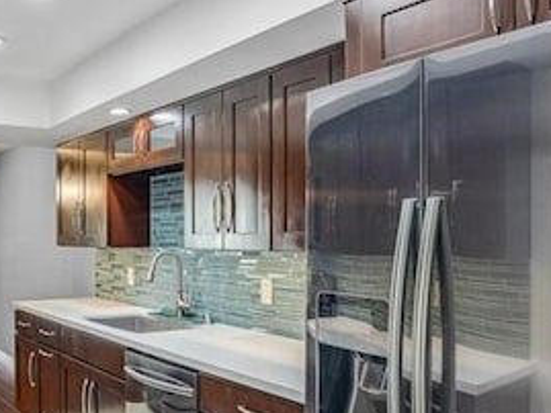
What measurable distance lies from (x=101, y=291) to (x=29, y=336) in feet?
2.66

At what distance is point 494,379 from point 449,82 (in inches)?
24.8

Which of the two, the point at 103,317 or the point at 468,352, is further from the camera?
the point at 103,317

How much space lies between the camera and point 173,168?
3.80 metres

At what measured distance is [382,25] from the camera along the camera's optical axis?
6.47ft

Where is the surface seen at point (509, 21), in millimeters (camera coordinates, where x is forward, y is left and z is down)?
(1671, -544, -441)

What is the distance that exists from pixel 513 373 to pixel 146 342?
6.34 feet

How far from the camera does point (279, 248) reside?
2.74m

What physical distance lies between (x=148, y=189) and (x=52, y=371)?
1.36m

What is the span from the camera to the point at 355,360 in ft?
5.56

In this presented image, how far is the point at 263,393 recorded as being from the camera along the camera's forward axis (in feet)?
7.36

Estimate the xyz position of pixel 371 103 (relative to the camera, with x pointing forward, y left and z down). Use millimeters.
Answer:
(1658, -227, -254)

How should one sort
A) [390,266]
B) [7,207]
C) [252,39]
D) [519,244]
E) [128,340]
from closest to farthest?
[519,244] < [390,266] < [252,39] < [128,340] < [7,207]

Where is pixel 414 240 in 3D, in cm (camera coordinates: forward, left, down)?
(148, -30, 8)

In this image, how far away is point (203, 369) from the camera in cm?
251

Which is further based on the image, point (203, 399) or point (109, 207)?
point (109, 207)

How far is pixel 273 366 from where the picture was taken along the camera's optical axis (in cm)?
246

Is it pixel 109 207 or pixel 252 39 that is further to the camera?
pixel 109 207

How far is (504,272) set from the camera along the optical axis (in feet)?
4.42

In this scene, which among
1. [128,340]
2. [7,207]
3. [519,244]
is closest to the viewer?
[519,244]

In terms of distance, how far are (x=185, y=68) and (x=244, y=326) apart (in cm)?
141

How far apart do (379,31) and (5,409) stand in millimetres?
4498

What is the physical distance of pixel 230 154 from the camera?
305 centimetres
